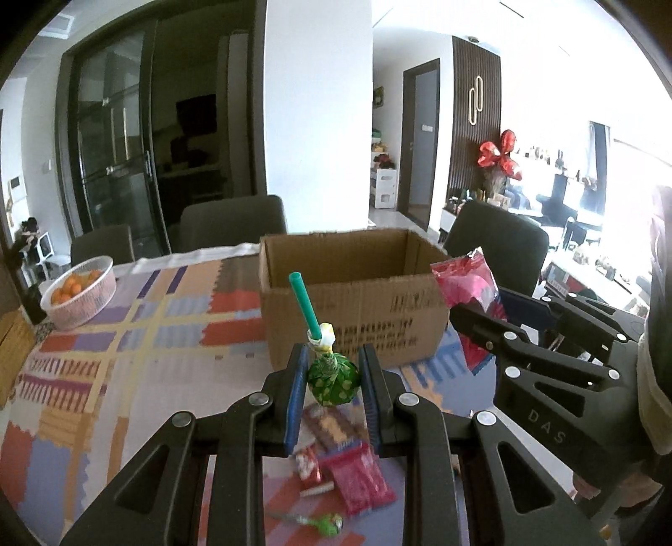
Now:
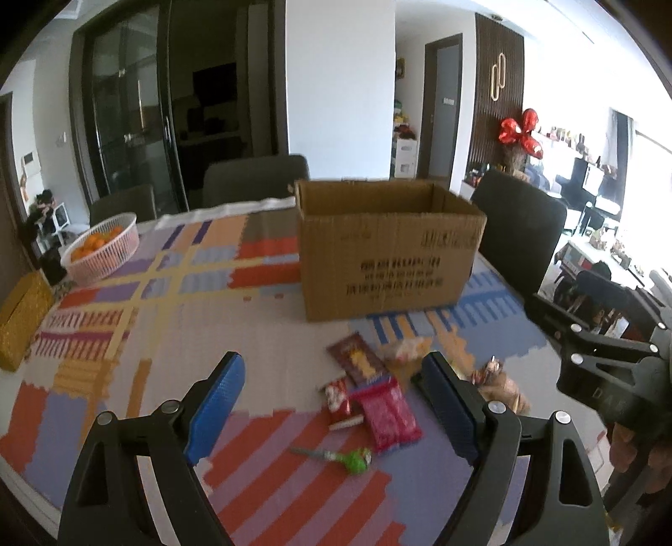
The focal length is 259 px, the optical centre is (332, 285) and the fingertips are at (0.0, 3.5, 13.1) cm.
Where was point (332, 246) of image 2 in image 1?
[296, 317]
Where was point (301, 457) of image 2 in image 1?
[275, 520]
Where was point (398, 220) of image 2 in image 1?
[364, 288]
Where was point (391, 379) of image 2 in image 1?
[362, 444]
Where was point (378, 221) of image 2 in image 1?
[342, 291]
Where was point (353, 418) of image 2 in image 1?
[324, 485]
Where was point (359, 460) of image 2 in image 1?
[329, 525]
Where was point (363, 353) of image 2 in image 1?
[334, 417]
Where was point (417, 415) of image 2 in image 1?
[389, 479]
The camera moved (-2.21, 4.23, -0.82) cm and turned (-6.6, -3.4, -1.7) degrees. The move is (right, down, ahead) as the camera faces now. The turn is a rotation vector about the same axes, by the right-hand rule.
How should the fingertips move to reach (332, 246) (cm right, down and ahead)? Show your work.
Same point in image 1: (296, 317)
Lens distortion: small
With the camera's turn undone = (296, 317) rotated by (6.6, 3.4, 1.7) degrees = (311, 286)
Shift in y = 286 − 246 = 40 px
Pixels from centre = 286 − 285 = 1 px
Depth = (focal length × move down − pixels from centre × move ahead) ÷ shift = (259 × 4.23 − 1 × (-0.82)) ÷ 40 = (1095.57 − (-0.82)) ÷ 40 = 1096.39 ÷ 40 = 27.4 cm
Right of the camera = (x − centre x) × depth ÷ focal length = (332 − 332) × 27.4 ÷ 259 = 0.0 cm
Down from the camera = (y − centre y) × depth ÷ focal length = (246 − 285) × 27.4 ÷ 259 = -4.1 cm
From the fingertips = (right, down, depth) − fingertips = (0.0, -4.1, 27.4) − (0.0, 3.5, 13.1) = (0.0, -7.6, 14.3) cm
Between the fingers? no
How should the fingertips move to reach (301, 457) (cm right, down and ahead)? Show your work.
Same point in image 1: (275, 520)
Lens distortion: too large to triangulate
Estimated depth ≈ 20.7 cm
Right of the camera ≈ -3.0 cm
Down from the camera ≈ 16.5 cm
From the fingertips = (right, down, depth) − fingertips = (-3.0, 16.5, 20.7) − (0.0, 3.5, 13.1) = (-3.0, 13.0, 7.6) cm
Between the fingers? no
